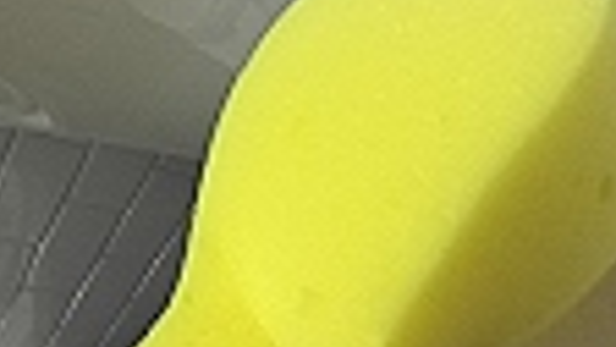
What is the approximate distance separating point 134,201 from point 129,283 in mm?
153

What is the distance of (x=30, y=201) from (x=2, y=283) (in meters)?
0.136

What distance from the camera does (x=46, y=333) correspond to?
0.642 meters

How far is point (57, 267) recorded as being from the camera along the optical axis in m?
0.579

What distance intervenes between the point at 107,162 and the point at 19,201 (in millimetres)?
105

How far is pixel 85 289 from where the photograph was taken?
621mm

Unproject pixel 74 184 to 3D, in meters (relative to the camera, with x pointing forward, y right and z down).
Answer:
(0.517, -0.264, 0.012)

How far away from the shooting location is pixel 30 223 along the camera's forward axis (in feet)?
1.710

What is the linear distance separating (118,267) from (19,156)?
216 millimetres

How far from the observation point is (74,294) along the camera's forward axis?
0.621 m

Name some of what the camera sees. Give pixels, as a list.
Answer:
- sponge (420, 195)

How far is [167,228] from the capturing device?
0.616m

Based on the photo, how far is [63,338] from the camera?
0.665 meters

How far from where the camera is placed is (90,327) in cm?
67.3

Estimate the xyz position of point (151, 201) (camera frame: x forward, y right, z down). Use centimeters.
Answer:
(57.7, -19.4, 3.4)
